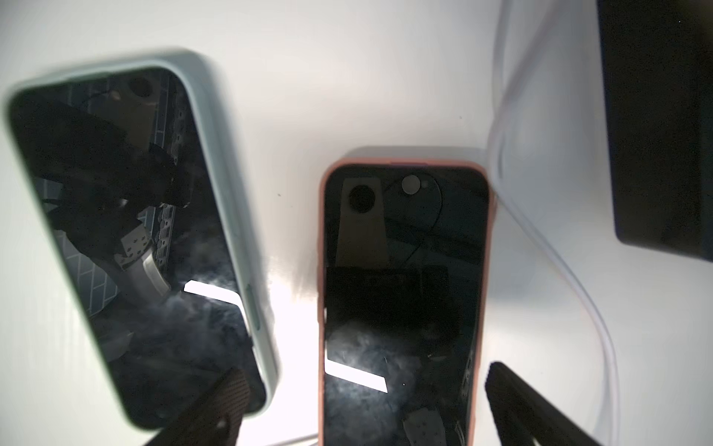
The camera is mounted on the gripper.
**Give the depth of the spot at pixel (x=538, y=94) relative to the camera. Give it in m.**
0.111 m, roughly.

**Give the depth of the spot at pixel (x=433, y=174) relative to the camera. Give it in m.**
0.108 m, roughly.

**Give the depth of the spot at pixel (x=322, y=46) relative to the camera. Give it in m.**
0.104 m, roughly.

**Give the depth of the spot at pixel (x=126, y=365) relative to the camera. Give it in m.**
0.117 m, roughly.

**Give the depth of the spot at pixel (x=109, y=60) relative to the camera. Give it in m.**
0.103 m, roughly.

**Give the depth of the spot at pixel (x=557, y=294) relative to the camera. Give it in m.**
0.128 m, roughly.

